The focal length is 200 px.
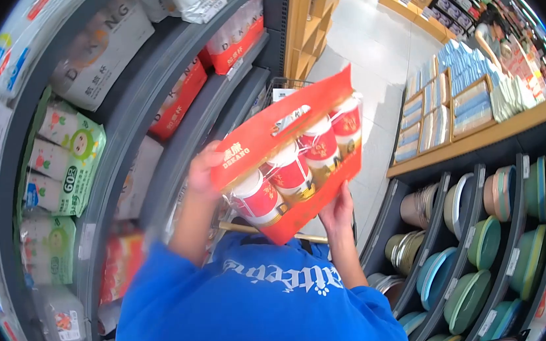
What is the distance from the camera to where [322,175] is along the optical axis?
0.368 meters

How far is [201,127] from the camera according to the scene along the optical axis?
67.2 cm

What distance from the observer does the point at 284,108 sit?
276mm

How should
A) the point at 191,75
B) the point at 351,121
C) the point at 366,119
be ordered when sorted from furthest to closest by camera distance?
the point at 366,119 → the point at 191,75 → the point at 351,121

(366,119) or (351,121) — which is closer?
(351,121)

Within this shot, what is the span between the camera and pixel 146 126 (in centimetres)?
38.0

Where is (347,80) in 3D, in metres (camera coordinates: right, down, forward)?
(0.123, -0.151, 0.298)

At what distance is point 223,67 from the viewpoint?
0.671 meters

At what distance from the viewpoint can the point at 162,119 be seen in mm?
582

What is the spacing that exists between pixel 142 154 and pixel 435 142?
1612 mm

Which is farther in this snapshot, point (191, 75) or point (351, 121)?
point (191, 75)

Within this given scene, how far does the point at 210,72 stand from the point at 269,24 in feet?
1.088

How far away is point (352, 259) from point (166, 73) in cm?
61.9

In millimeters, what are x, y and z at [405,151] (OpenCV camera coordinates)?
(1164, -186, 1515)

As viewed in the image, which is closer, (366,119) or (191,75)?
(191,75)

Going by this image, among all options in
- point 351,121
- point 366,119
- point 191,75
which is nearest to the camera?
point 351,121

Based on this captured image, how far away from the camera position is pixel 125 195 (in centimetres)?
51.9

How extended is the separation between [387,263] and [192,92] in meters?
1.842

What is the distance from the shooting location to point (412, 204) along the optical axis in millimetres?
1314

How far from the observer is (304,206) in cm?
38.3

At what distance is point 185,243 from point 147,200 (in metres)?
0.389

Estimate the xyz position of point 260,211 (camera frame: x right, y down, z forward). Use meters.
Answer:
(-0.020, 0.066, 0.322)

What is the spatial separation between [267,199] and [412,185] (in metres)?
1.599
